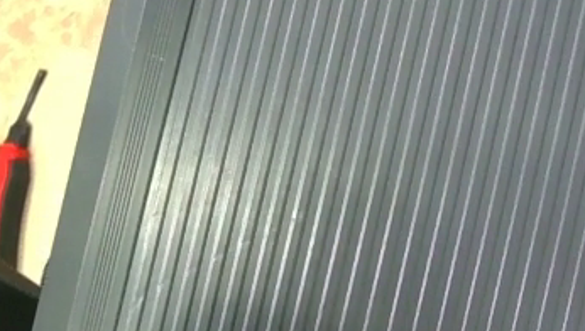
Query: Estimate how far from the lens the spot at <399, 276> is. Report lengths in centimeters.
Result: Its depth is about 15 cm.
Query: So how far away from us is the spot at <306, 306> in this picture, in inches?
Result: I'd say 6 in.
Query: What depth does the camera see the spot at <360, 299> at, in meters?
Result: The camera is 0.15 m from the spot at <360, 299>.
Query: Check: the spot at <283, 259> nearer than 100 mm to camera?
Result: no
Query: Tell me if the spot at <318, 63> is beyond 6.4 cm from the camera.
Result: yes
